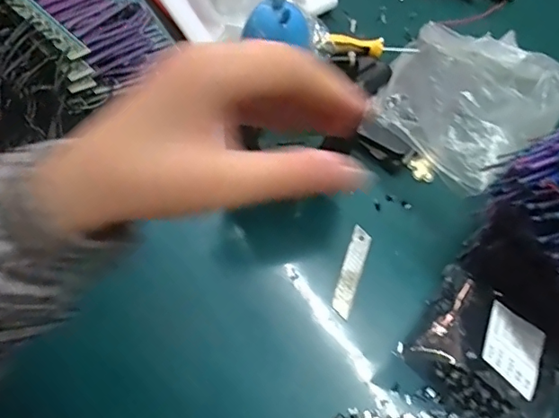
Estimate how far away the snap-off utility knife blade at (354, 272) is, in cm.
49.6
